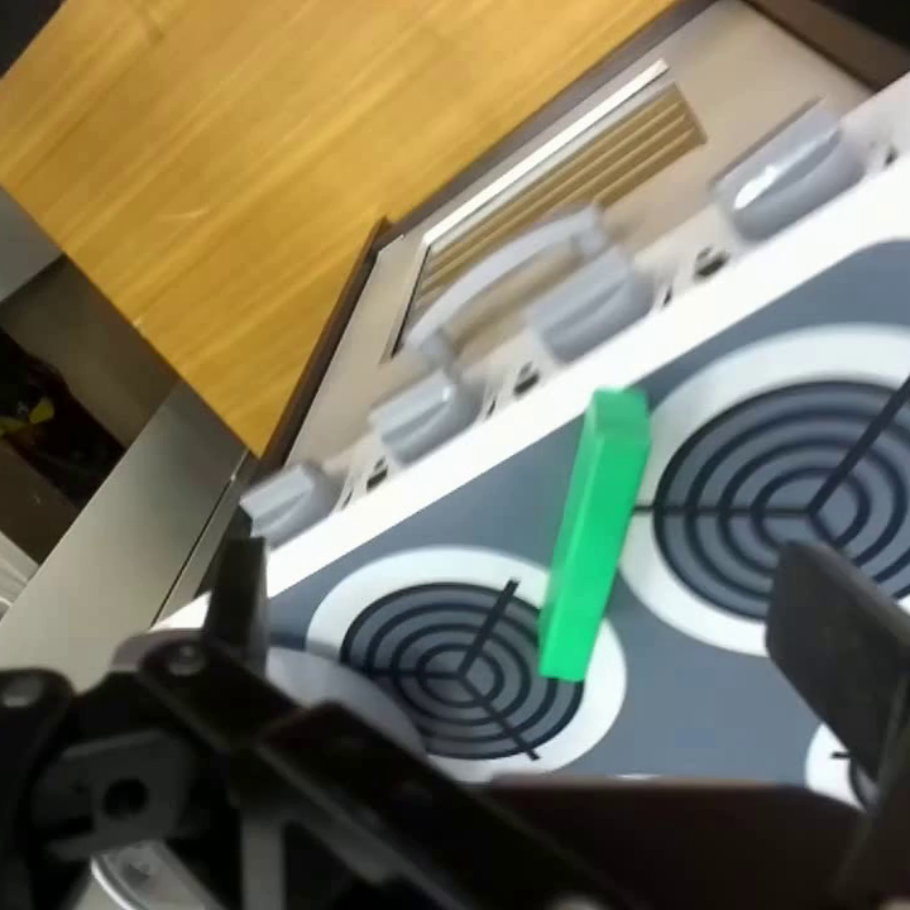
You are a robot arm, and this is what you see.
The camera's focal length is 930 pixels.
> How wide is the green block, so I know how far to open the claw? (Unit: millimeters) A rough figure will do. Digits only.
19
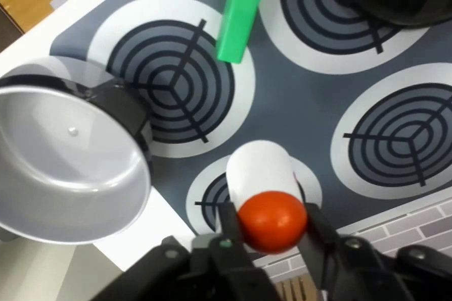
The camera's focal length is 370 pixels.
> How wide is the red-capped white bottle, so I know how far to open the claw? (Unit: millimeters) A rough figure will do. Digits only.
30
